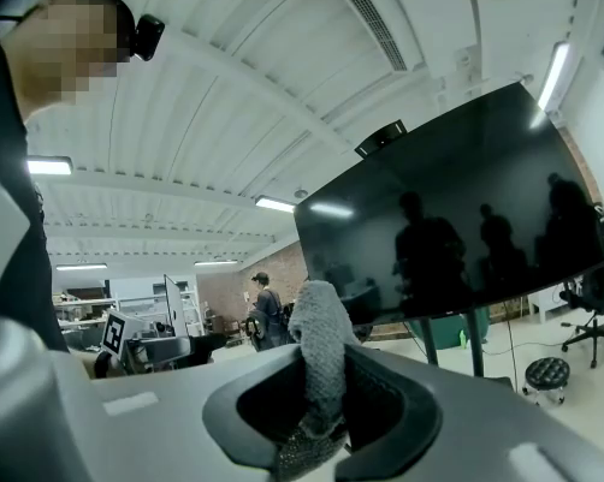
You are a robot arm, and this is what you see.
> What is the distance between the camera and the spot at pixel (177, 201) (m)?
2.55 m
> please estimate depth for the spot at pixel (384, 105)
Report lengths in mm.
1669 mm
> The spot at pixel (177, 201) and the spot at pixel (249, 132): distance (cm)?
161 cm
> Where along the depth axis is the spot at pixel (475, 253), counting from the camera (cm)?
43 cm
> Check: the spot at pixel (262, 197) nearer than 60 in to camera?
no
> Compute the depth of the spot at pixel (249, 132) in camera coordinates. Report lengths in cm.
180 cm
